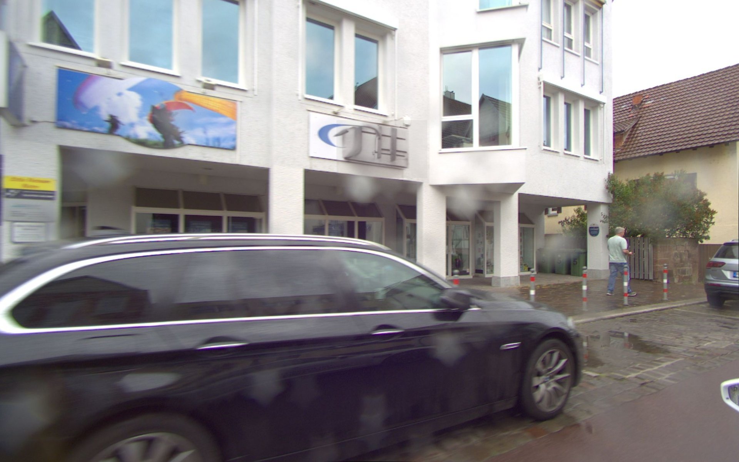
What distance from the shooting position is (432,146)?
33.3ft

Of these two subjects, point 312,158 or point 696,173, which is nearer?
point 312,158

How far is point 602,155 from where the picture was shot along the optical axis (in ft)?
48.3

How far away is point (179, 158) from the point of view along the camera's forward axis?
798cm

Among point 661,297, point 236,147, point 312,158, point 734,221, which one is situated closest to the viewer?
point 236,147

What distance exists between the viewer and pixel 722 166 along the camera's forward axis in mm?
18634

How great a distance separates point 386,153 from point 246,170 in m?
3.48

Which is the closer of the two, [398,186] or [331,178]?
[331,178]

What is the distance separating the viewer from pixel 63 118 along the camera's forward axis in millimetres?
6360

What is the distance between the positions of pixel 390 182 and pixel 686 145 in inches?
681

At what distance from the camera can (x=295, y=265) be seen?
7.95ft

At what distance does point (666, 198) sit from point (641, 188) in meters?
0.82

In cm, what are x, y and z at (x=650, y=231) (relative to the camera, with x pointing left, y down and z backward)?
(-998, -8, -1360)

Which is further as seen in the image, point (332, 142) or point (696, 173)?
point (696, 173)

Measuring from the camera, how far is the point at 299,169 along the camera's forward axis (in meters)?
8.33

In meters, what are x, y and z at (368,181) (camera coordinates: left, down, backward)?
(0.11, -1.46, -11.08)

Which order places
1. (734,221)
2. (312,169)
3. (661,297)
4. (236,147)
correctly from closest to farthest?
(236,147) → (312,169) → (661,297) → (734,221)

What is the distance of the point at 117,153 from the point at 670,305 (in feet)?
41.5

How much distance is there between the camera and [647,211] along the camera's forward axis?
1357 centimetres

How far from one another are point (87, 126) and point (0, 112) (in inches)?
44.0

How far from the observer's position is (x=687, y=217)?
15.3 metres

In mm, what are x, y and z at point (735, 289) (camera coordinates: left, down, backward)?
(-8427, 1246, -8784)

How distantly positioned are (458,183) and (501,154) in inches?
58.2
